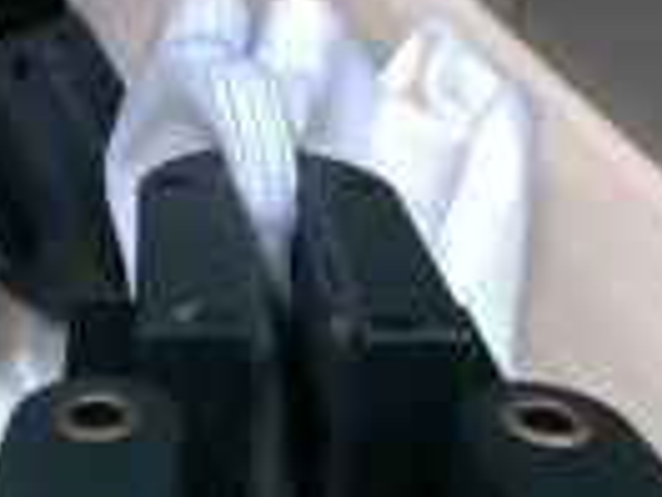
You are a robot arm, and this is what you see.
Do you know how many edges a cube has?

A cube has twelve edges.

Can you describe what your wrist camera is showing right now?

My black gripper jaws are in the foreground, with a piece of white fabric bunched up between and behind them. Underneath is a pale, wood-like surface, and there is a darker grey area in the top right corner. Another dark object is partly visible on the left.

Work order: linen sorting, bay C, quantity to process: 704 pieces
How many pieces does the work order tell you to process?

The work order lists 704 pieces to process.

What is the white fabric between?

Your two black gripper jaws

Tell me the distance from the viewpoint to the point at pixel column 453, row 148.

0.140 metres.

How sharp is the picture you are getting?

Blurry and low in detail

